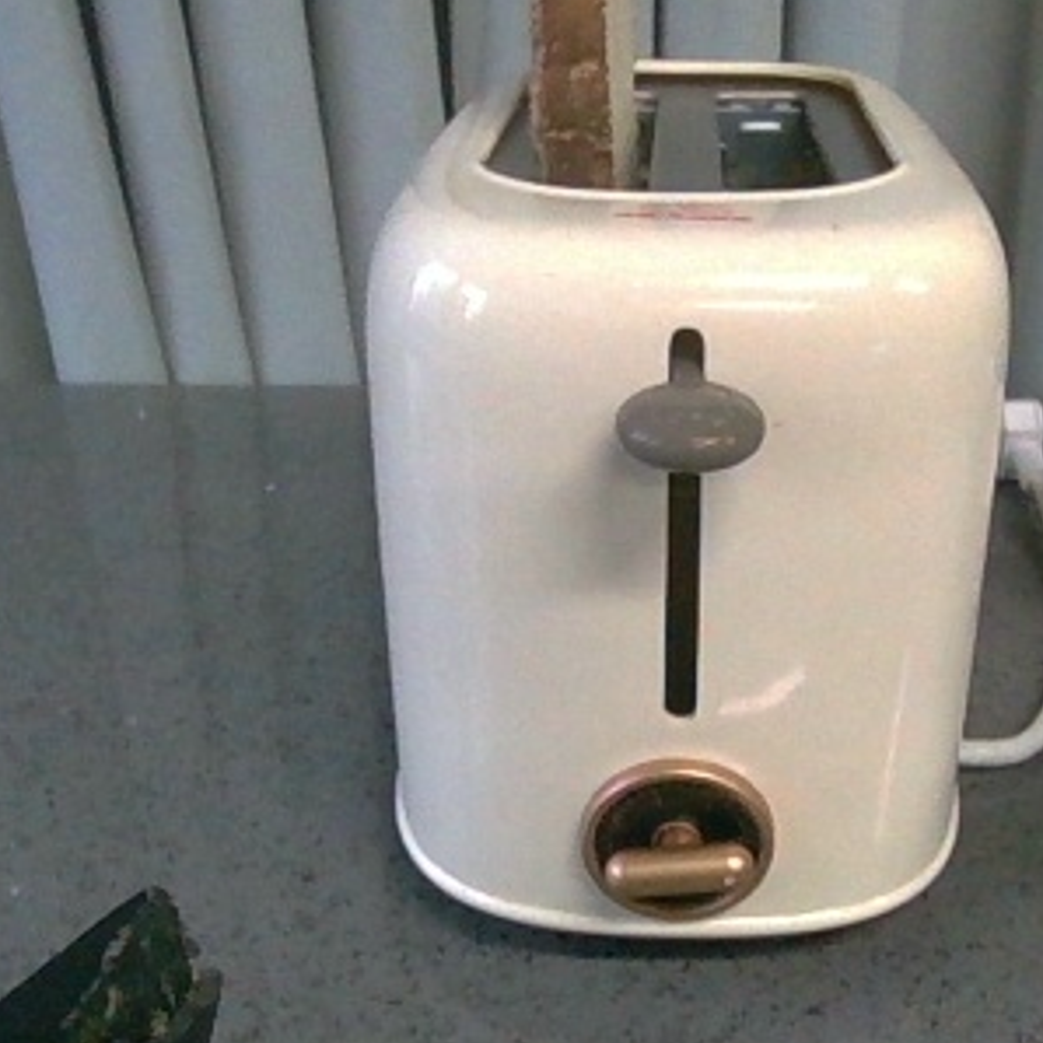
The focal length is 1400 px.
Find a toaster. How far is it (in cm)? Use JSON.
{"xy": [684, 411], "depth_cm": 22.4}
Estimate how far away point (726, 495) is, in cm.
24.9
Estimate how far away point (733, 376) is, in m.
0.239
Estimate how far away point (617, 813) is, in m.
0.277
